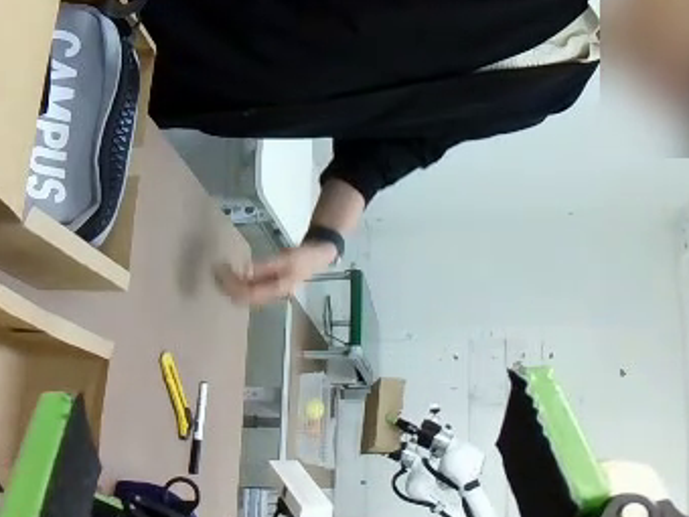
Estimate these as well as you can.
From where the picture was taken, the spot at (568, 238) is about 3920 millimetres away.
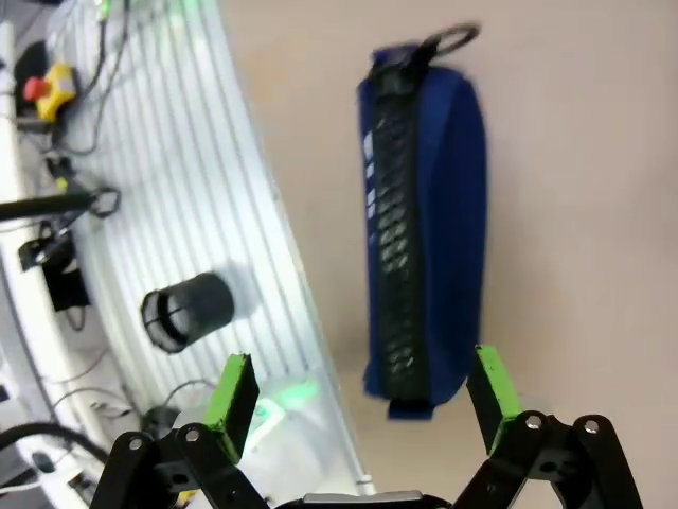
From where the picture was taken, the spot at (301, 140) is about 289 millimetres away.
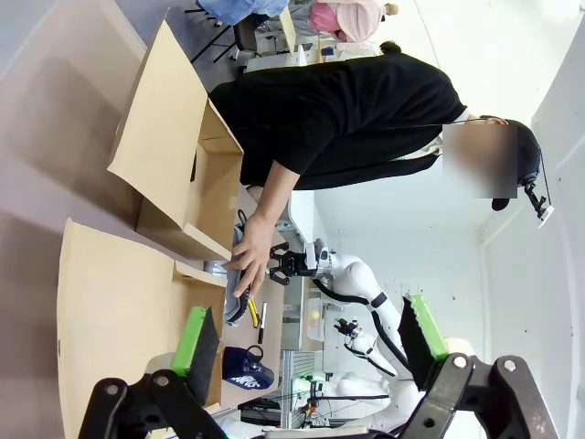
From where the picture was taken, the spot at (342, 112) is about 706 millimetres away.
